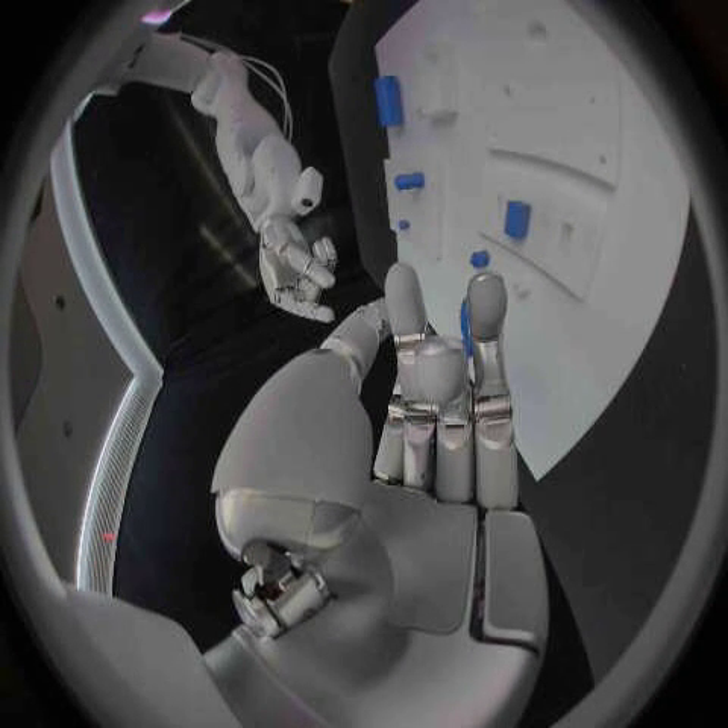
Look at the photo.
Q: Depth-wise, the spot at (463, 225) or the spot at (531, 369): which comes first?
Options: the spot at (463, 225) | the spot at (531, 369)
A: the spot at (531, 369)
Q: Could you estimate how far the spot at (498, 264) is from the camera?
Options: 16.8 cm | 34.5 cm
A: 16.8 cm
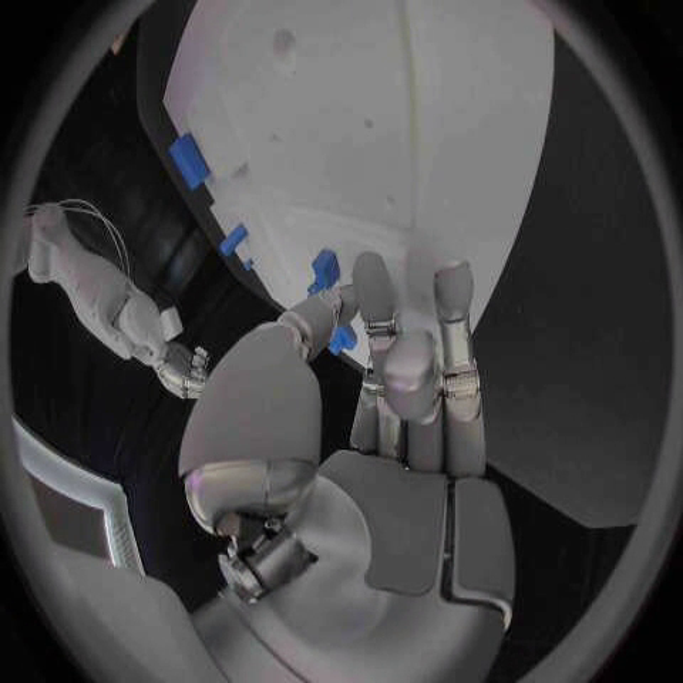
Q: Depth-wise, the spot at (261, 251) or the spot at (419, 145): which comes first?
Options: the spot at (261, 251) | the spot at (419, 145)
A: the spot at (419, 145)
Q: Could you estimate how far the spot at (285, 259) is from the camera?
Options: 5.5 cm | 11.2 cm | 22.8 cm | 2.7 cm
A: 22.8 cm
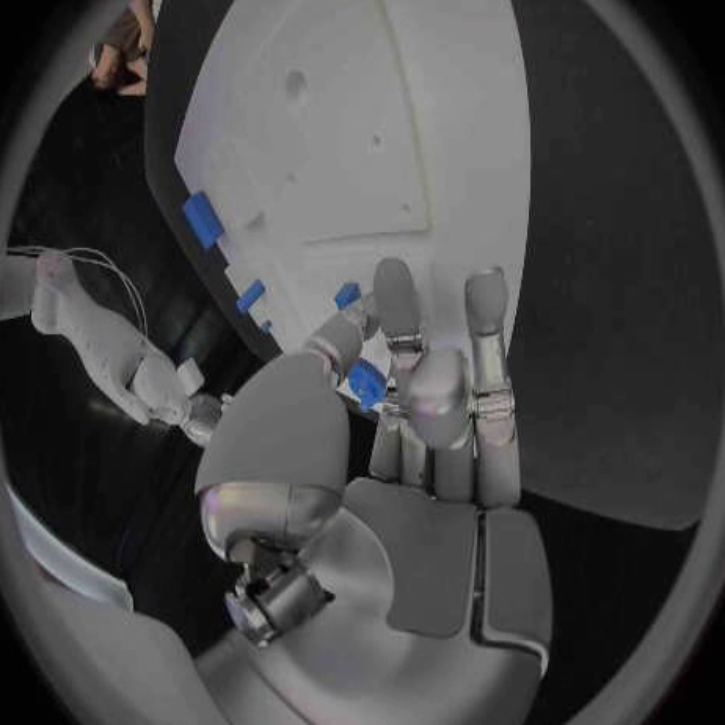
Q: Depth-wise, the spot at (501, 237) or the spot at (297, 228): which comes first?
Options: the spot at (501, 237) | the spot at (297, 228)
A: the spot at (501, 237)
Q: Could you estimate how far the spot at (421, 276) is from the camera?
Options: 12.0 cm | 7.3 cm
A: 12.0 cm
